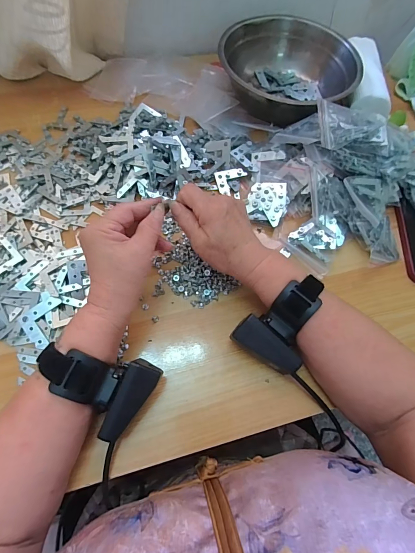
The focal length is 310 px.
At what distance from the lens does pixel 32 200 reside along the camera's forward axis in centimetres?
40.1

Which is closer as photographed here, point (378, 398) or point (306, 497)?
point (306, 497)

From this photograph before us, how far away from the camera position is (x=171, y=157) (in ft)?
1.32

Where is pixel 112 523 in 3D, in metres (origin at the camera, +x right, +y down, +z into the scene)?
(-0.056, 0.145, 0.181)

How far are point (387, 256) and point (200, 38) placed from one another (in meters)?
0.49

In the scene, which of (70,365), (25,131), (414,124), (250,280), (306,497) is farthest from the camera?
(414,124)

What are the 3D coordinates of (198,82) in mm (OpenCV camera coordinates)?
(-14, -321, 509)

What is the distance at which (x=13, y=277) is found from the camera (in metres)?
0.35

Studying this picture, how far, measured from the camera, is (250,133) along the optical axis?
45.5cm

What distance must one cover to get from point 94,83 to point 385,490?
2.035ft

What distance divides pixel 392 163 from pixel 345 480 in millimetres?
367

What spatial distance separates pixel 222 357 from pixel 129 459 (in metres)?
0.13

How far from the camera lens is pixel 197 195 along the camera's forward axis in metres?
0.30

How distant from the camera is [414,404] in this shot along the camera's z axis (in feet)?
0.86

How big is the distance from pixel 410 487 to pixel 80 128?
1.757ft

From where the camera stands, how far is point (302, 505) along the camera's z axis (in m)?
0.17

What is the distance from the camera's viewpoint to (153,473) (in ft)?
1.28

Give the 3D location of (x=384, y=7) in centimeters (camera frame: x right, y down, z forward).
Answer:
(33.2, -50.5, 57.7)

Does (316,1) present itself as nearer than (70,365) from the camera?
No

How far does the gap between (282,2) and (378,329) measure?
22.57 inches

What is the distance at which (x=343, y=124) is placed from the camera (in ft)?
1.24

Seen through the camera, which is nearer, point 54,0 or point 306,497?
point 306,497

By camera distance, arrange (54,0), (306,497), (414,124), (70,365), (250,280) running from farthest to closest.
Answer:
1. (414,124)
2. (54,0)
3. (250,280)
4. (70,365)
5. (306,497)
